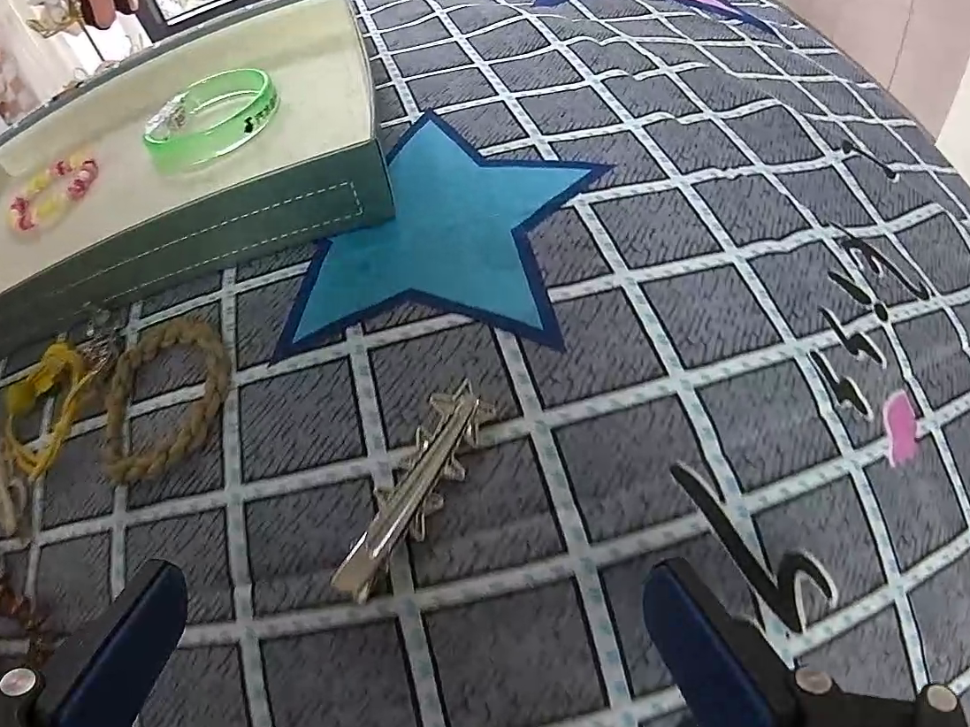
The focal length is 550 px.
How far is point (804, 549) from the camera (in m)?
0.11
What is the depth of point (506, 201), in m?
0.18
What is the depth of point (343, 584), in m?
0.12
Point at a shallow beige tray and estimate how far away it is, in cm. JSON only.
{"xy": [307, 48], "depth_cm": 27.8}
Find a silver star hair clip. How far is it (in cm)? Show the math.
Position in the image: (406, 507)
Opposite edges: (354, 598), (473, 392)
Apparent size = sqrt((473 - 354)^2 + (598 - 392)^2) = 238 px
Physical size: about 6.2 cm
Distance = focal length * physical size / apparent size = 550 * 6.2 / 238 = 14.3 cm
